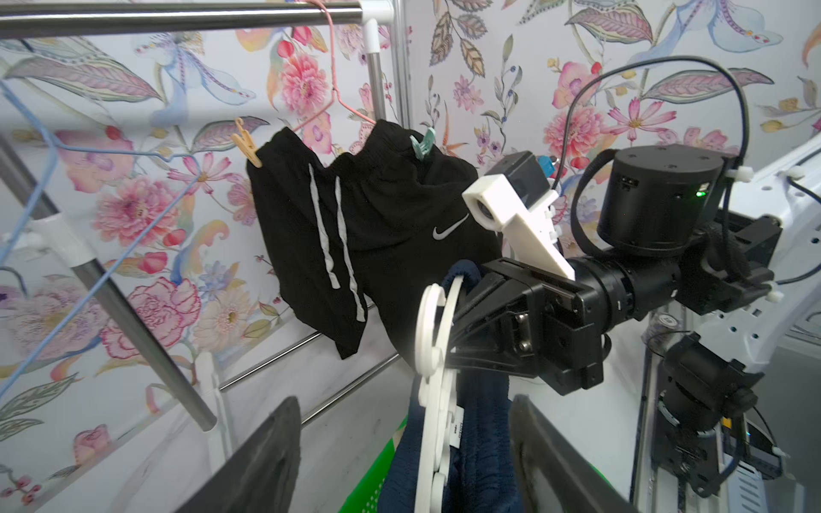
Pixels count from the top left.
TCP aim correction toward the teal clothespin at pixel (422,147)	right: 22 millimeters, up: 29 millimeters
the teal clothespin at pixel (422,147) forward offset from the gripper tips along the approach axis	337 millimeters
